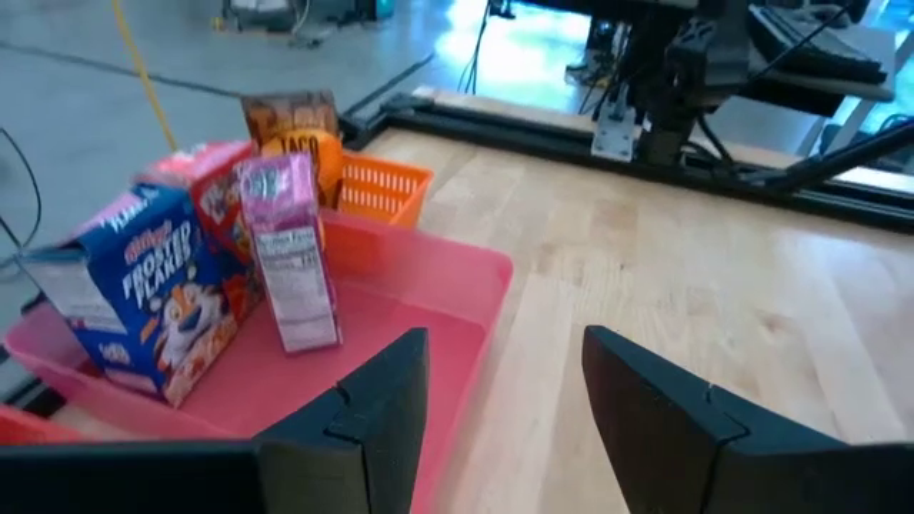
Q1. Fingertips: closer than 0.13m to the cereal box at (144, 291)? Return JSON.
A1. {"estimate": false}

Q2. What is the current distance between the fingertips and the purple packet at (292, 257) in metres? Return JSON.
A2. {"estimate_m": 0.193}

